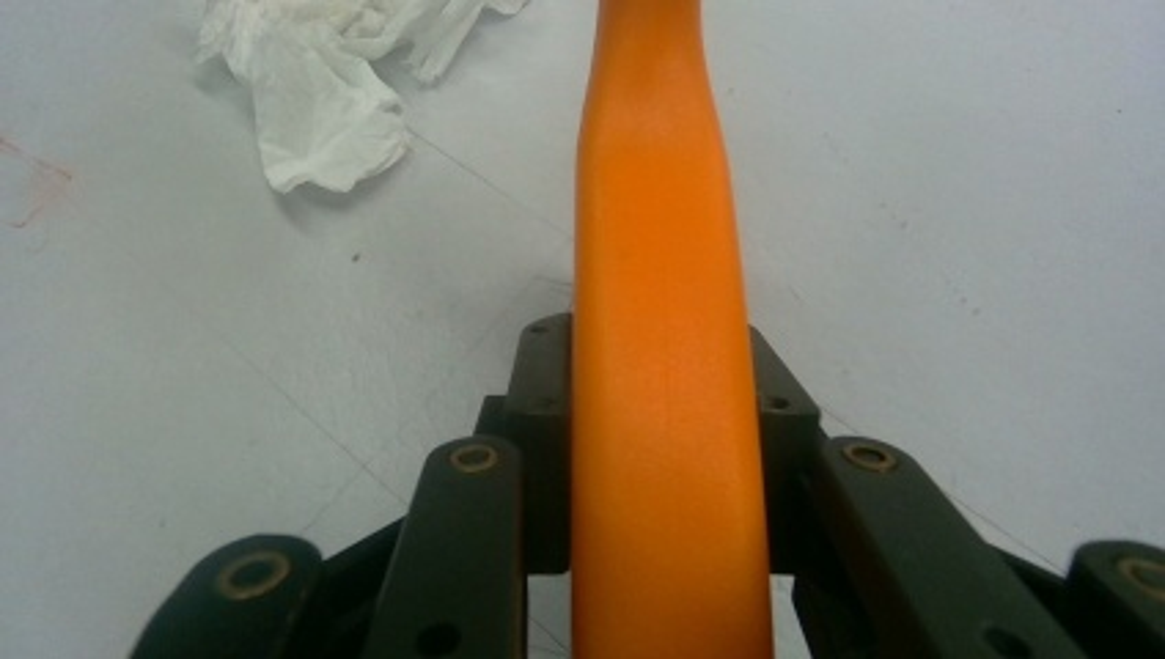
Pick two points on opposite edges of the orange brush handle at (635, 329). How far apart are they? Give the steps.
Actual size ≈ 2.2 cm
Edge pixels: (575, 329), (745, 329)
Size in pixels = 745 − 575 = 170 px
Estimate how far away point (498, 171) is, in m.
0.203
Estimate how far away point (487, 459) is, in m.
0.074
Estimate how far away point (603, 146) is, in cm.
8.7
